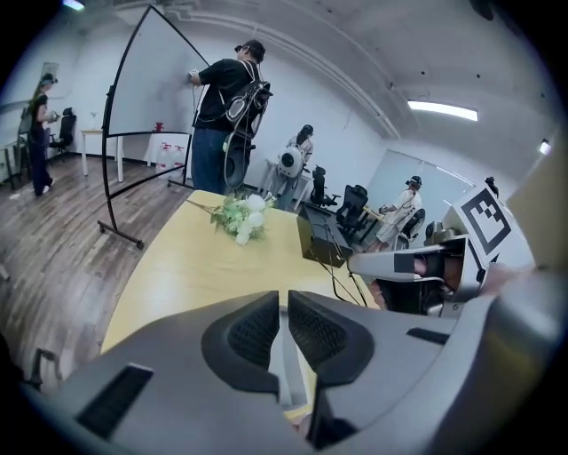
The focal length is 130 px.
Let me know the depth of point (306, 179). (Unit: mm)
2836 mm
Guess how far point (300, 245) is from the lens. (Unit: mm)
471 mm
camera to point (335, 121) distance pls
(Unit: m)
2.632 m
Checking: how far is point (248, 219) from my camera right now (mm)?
321 mm
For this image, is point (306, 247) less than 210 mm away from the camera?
no
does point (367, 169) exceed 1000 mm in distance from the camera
yes
